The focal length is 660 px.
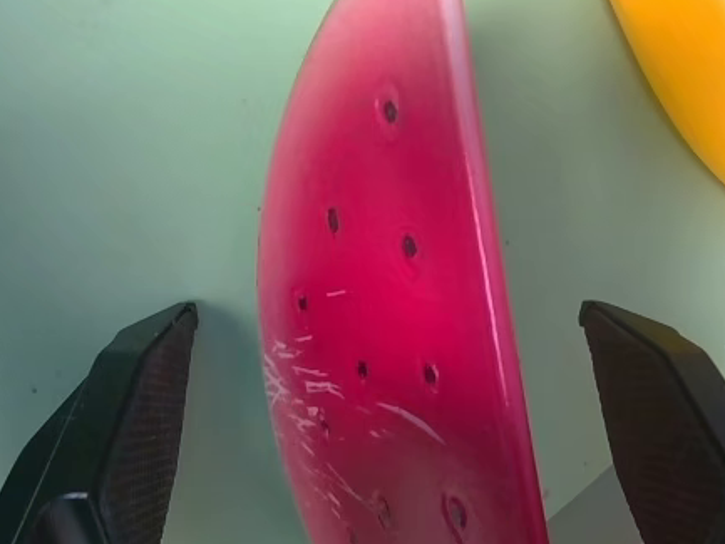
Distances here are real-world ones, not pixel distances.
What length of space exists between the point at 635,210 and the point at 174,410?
11.5cm

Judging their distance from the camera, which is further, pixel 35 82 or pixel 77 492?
pixel 35 82

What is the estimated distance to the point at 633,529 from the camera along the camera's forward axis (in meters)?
0.157

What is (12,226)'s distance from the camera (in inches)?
4.71

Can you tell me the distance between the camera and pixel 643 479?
0.103 m

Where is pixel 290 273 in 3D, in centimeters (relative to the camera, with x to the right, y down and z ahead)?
(-1.1, 0.0, 10.3)

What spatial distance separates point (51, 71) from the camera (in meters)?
0.121

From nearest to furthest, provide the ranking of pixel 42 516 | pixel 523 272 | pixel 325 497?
1. pixel 42 516
2. pixel 325 497
3. pixel 523 272

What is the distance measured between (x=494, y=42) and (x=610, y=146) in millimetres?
37

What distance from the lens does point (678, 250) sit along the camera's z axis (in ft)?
0.532

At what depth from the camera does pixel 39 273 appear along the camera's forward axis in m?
0.121

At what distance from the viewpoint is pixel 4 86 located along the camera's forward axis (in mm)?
119

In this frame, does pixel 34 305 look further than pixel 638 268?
No

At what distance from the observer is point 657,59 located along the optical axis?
0.489 ft

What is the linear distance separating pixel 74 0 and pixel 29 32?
0.41 inches

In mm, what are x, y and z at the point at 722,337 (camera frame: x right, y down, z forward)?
(89, 16, 166)

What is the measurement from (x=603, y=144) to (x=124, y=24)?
0.354 feet

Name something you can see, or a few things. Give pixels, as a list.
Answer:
- red watermelon wedge (397, 354)
